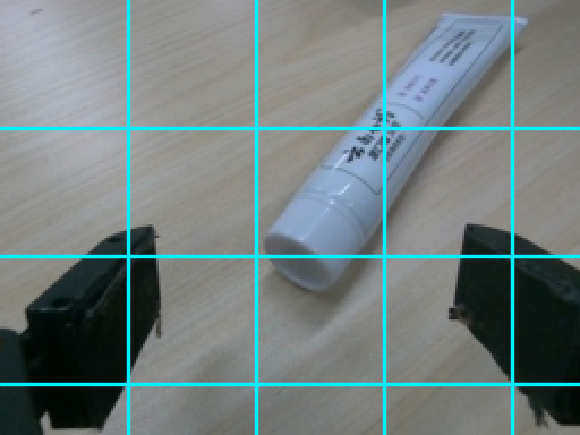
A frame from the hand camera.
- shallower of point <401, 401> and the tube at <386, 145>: Point <401, 401>.
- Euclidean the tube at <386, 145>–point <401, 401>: 8.4 cm.
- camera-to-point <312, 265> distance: 12.3 cm.
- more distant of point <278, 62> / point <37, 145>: Point <278, 62>.
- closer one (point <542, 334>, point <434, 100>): Point <542, 334>.
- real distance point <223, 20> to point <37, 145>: 13.6 cm.
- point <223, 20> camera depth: 24.7 cm.
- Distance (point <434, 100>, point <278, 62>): 9.5 cm.
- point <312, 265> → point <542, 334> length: 6.6 cm.
